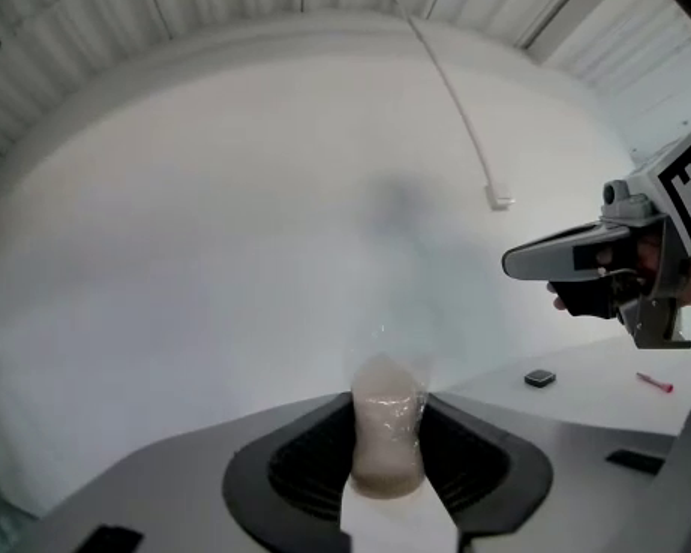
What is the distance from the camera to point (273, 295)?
0.579 meters

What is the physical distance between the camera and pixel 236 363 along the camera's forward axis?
553 mm

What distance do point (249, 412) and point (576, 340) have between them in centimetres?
119.3

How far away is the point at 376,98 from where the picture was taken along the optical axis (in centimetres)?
67.8

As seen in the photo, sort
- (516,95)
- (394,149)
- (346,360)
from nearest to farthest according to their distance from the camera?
(346,360), (394,149), (516,95)

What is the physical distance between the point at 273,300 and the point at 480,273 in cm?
60.4

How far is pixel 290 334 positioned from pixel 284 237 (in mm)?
253

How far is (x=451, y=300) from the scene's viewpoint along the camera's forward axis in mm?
601

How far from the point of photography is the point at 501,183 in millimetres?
621

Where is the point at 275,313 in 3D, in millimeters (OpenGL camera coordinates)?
(-181, -94, -573)

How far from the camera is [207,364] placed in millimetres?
548

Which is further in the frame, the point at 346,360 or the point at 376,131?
the point at 376,131

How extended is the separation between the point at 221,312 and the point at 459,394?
694 millimetres

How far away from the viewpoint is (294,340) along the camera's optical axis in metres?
0.567

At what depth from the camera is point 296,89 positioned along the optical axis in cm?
66.4

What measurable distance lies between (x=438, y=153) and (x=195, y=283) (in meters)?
0.832

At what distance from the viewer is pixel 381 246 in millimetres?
609

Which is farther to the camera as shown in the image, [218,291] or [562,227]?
[562,227]

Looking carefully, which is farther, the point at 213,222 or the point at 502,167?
the point at 502,167

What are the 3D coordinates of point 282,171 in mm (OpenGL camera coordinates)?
(-186, 299, -621)

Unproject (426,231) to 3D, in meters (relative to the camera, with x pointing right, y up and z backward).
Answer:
(0.233, 0.134, -0.623)

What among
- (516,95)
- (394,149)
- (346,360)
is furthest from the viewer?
(516,95)

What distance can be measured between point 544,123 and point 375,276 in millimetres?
1216
